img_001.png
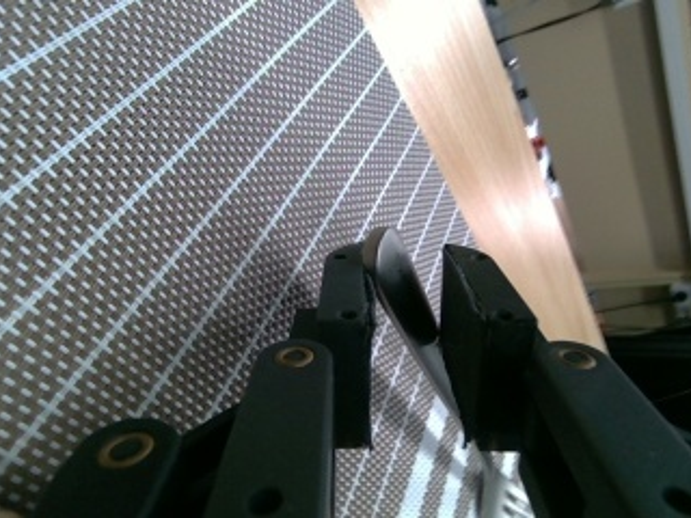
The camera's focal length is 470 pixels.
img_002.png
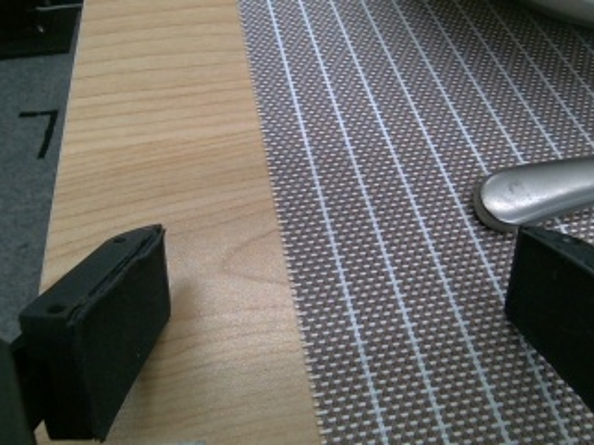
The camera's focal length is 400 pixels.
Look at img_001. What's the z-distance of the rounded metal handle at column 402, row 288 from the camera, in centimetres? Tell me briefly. The rounded metal handle at column 402, row 288 sits about 9.7 centimetres away.
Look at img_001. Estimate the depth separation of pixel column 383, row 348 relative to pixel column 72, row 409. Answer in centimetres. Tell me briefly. by 6.6 centimetres
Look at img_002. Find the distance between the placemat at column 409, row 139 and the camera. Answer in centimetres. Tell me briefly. Looks like 12.7 centimetres.
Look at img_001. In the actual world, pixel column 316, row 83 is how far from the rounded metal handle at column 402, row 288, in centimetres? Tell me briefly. It's about 6.7 centimetres.
